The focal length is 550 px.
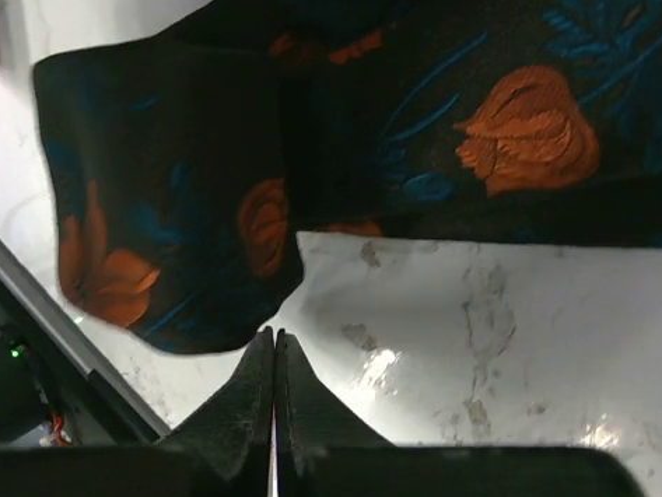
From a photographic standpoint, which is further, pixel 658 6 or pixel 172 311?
pixel 172 311

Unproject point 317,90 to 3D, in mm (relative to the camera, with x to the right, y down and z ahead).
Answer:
(-3, -30, 105)

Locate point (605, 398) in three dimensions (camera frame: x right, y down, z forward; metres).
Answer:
(0.051, 0.028, 0.106)

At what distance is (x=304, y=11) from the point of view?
10.7 centimetres

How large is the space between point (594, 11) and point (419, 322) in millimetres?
75

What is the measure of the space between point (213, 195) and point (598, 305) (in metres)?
0.069

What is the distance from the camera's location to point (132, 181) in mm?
88

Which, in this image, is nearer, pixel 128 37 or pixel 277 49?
pixel 277 49

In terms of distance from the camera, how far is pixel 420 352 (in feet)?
0.428

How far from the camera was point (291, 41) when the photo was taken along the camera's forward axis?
0.113m

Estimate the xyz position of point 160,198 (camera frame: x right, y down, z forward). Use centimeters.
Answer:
(-2.8, -0.8, 8.6)

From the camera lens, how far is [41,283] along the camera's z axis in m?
0.285

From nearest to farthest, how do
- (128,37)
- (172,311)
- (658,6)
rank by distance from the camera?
(658,6)
(172,311)
(128,37)

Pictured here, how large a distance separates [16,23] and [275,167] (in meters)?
0.152

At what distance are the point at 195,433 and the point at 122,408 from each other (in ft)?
0.744

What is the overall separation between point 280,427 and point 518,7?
0.225 ft

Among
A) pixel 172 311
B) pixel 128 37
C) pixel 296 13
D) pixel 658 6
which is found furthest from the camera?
pixel 128 37

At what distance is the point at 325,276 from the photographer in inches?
5.51

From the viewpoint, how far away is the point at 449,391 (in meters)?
0.129

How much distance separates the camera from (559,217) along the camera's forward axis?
92mm

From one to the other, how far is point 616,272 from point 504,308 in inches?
0.88

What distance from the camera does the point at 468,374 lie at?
0.124 meters

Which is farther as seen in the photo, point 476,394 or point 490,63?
point 476,394
